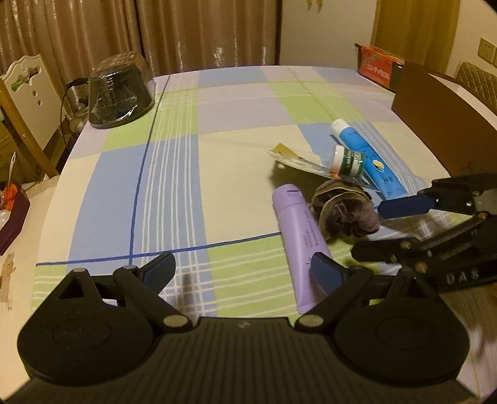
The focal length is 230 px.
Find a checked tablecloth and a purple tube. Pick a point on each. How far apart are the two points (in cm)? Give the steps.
Checked tablecloth: pixel (174, 174), depth ≈ 25.1 cm
Purple tube: pixel (300, 242), depth ≈ 17.5 cm
Difference in the image plane ≈ 13.6 cm
Depth difference = 25.1 - 17.5 = 7.6 cm
Straight-line distance = √(difference in the image plane² + depth difference²) = √(13.6² + 7.6²) = 15.6 cm
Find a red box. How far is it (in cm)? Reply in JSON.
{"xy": [377, 67], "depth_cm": 43.8}
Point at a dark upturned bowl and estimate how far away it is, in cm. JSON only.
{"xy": [120, 96], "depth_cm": 29.9}
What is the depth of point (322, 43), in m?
0.761
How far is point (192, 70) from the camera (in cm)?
121.9
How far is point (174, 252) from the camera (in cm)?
18.9
